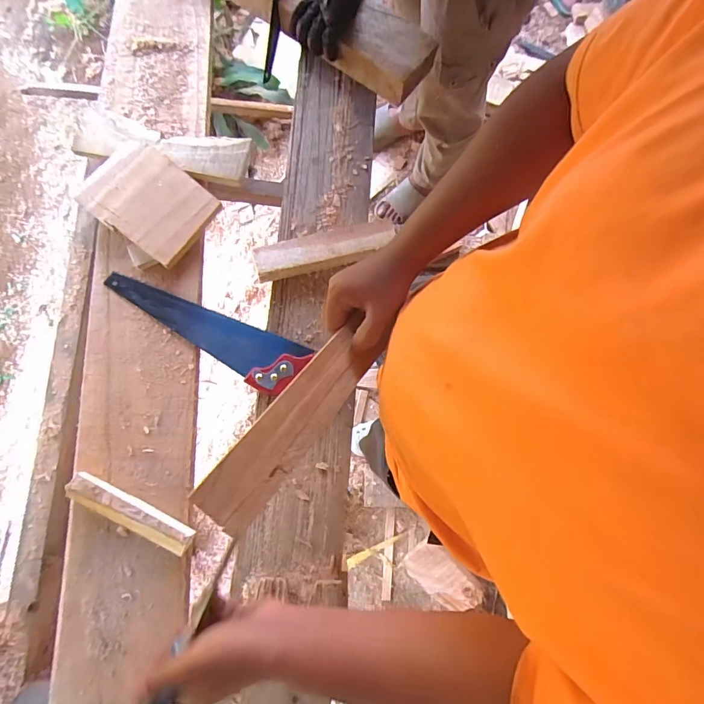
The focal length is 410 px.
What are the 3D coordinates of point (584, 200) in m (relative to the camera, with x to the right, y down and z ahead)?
(0.119, -0.078, 0.213)

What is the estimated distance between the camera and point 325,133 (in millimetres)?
783

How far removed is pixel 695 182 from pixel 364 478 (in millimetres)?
1157

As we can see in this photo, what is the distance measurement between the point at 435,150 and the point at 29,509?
1224 mm

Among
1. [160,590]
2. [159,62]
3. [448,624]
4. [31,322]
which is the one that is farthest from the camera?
[31,322]

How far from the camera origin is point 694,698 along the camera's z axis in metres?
0.137

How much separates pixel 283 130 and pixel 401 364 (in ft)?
5.882

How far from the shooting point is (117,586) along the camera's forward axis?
0.587 meters

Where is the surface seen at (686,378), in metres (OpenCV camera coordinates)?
(0.117, 0.009, 0.145)

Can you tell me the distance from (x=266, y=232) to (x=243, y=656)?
5.000ft

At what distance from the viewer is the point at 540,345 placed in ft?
0.712

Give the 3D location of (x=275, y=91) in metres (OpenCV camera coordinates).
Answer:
(-0.306, -1.037, 1.650)

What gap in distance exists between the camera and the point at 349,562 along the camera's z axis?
127.0cm

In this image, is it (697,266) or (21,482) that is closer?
(697,266)

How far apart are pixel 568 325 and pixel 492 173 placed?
24.6 centimetres

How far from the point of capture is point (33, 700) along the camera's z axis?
0.583m

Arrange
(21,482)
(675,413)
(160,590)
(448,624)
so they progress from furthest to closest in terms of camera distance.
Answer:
1. (21,482)
2. (160,590)
3. (448,624)
4. (675,413)

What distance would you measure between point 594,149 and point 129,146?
75.8cm

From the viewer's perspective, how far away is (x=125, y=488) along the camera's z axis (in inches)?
24.29

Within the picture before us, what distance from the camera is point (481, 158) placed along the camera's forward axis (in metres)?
0.388

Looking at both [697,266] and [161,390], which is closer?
[697,266]

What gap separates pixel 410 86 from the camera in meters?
0.777

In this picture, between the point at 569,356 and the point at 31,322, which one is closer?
the point at 569,356
